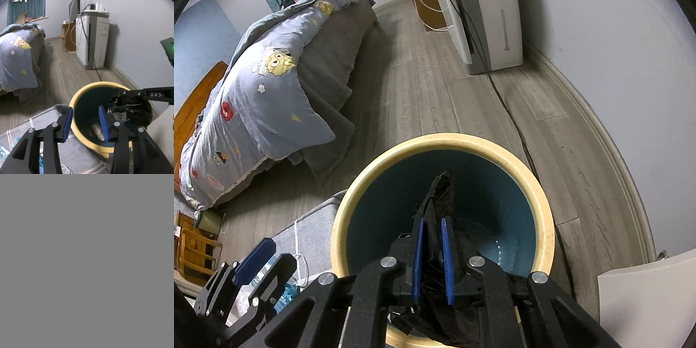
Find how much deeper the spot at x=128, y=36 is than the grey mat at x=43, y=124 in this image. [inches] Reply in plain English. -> Just about 12 inches.
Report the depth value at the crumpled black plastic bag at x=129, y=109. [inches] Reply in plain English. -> 6 inches or so.
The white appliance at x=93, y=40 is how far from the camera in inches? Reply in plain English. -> 26 inches from the camera.
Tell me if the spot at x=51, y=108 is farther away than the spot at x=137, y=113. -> yes
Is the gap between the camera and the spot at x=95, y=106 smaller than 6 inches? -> no
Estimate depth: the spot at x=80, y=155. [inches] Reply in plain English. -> Roughly 6 inches from the viewpoint.
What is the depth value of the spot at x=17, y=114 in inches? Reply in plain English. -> Depth: 17 inches.
